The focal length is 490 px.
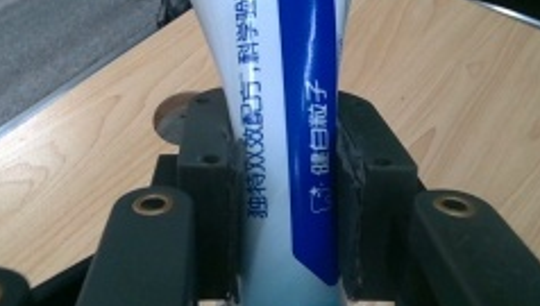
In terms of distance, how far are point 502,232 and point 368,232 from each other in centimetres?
1.9

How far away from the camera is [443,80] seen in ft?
1.177

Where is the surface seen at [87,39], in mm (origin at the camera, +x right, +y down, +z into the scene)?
(-483, -300, 1268)

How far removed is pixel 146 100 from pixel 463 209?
291mm

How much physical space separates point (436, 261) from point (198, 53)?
12.85 inches

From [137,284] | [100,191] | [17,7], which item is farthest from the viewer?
[17,7]

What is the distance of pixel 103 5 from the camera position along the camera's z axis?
1353 millimetres

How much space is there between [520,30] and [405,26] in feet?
0.298

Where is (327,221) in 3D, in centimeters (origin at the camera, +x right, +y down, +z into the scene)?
(1.0, 1.2, 8.8)

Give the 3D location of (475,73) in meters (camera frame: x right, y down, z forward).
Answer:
(0.149, -0.058, 0.364)

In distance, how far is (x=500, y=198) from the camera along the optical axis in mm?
301

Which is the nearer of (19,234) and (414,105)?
(19,234)

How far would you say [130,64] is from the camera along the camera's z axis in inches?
14.24

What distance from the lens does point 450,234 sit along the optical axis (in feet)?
0.229

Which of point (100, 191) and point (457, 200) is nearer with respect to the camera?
point (457, 200)

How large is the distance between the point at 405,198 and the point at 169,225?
0.037 metres

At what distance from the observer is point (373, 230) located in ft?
0.263

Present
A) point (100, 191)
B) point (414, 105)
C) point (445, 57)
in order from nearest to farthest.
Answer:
1. point (100, 191)
2. point (414, 105)
3. point (445, 57)

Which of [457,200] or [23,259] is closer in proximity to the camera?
[457,200]

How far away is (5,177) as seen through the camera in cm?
29.9

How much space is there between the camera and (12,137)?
12.51 inches

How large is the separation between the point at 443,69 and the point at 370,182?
316 millimetres

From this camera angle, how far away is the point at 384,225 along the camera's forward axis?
80mm
